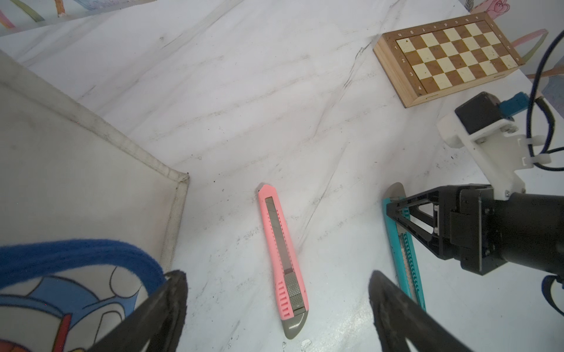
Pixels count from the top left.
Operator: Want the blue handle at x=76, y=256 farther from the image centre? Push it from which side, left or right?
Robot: right
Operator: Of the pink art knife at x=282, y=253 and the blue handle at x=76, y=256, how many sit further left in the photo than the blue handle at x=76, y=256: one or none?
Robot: none
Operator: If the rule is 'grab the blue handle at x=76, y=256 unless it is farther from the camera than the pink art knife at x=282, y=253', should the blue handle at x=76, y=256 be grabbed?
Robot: yes
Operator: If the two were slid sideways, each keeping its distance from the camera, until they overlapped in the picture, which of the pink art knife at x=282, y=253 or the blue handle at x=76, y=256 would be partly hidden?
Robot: the pink art knife
